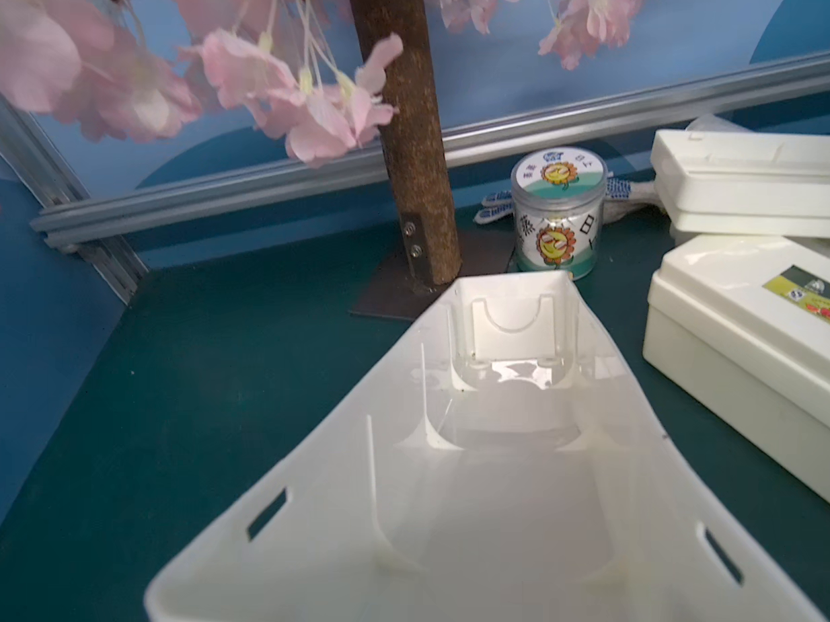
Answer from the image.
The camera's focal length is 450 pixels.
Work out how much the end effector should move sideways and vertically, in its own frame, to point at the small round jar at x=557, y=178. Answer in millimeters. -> right 74 millimeters and up 39 millimeters
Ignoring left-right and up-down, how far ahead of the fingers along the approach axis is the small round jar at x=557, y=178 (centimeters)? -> roughly 34.7 centimeters
